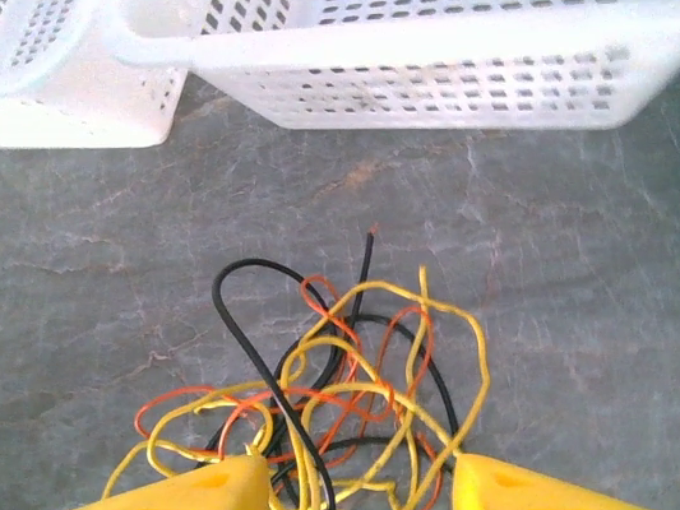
Up/down (gripper camera) from the gripper's centerline to the white basket at column 317, row 58 - Up.
the white basket at column 317, row 58 left/right from fingers - Left: 0.6 in.
gripper advance to level with the white basket at column 317, row 58 - 4.7 in.
